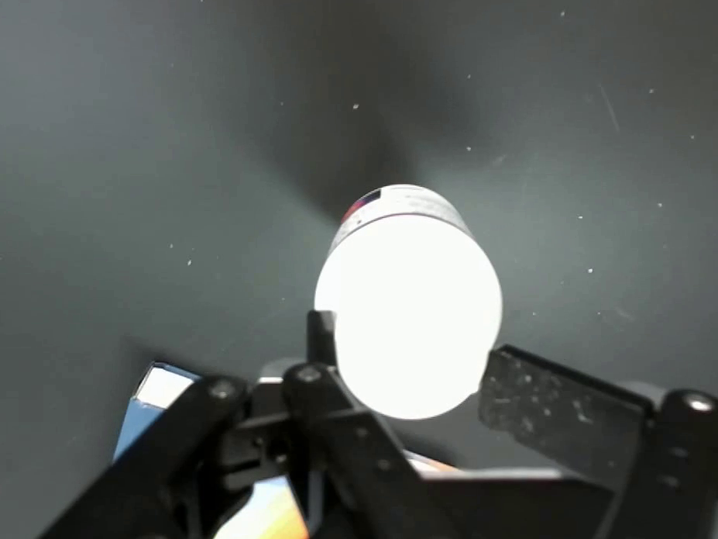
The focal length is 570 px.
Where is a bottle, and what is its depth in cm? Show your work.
Pixel: (408, 284)
Edge pixels: (335, 329), (493, 269)
Apparent size = √((493 − 335)² + (329 − 269)²) = 169 px
Actual size ≈ 4.7 cm
Distance from the camera = focal length × actual size / apparent size = 570 × 4.7 / 169 = 15.9 cm
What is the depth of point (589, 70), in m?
0.273
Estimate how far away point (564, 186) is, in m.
0.294
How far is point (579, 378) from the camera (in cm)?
12.4
